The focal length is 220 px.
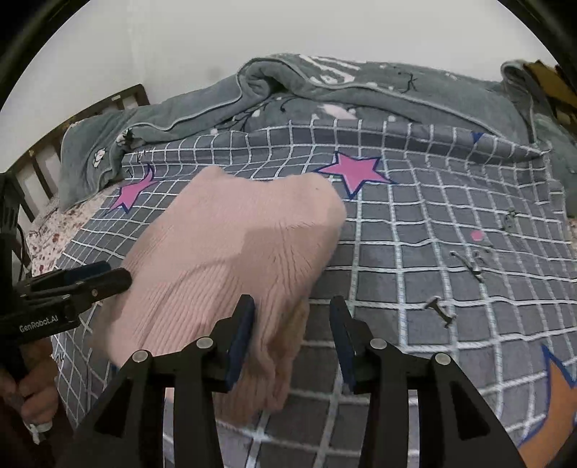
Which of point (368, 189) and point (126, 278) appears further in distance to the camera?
point (368, 189)

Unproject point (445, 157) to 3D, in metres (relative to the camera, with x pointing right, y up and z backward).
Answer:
(0.279, 0.161, -0.312)

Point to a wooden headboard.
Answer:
(90,108)

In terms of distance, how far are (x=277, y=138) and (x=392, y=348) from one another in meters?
0.402

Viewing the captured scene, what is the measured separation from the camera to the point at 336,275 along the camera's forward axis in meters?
0.199

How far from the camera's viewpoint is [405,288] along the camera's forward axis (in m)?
0.171

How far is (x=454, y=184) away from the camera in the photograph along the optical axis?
0.261 metres

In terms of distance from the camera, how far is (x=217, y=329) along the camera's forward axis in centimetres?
8.6

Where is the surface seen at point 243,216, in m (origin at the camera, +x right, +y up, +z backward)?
(-0.044, 0.026, -0.196)

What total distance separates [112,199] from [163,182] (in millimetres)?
179

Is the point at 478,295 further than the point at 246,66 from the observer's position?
No

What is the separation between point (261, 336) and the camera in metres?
0.105

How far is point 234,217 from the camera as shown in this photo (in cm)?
19.6

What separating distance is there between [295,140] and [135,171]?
427 millimetres

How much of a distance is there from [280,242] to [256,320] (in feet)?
0.210

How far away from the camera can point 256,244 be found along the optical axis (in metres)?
0.161

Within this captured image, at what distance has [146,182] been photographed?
432 mm

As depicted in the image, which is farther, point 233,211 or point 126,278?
point 233,211
